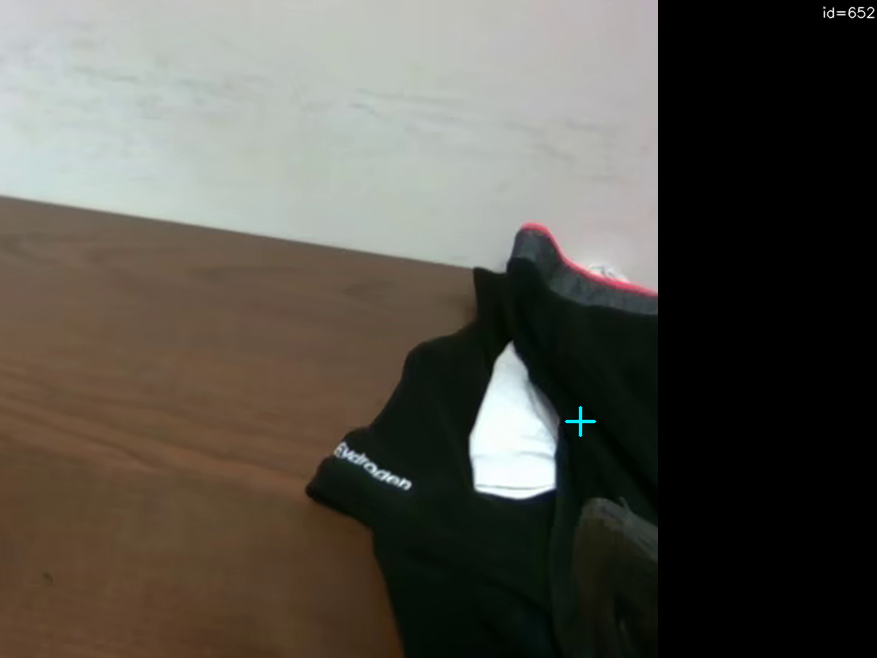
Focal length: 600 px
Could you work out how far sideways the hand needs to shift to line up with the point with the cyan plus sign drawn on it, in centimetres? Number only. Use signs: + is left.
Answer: -17.4
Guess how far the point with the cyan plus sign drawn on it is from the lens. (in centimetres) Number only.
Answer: 34.7
